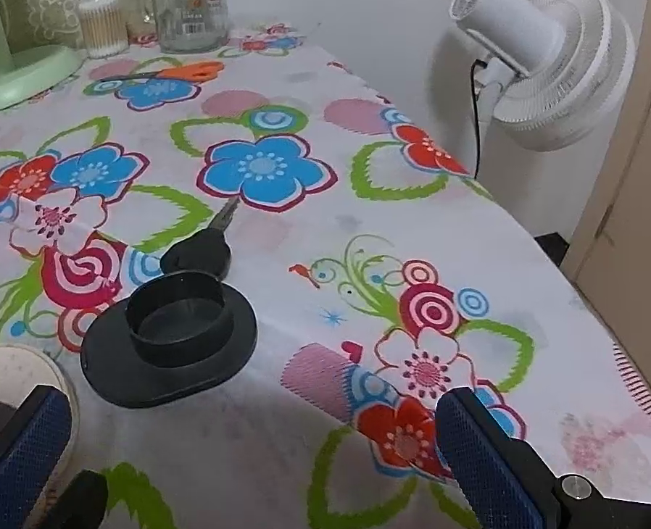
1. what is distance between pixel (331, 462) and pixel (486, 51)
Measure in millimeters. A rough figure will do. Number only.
621
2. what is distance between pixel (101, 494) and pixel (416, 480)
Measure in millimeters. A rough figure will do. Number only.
98
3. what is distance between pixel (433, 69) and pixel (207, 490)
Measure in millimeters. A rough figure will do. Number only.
755
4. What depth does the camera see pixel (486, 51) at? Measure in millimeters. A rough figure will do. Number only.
572
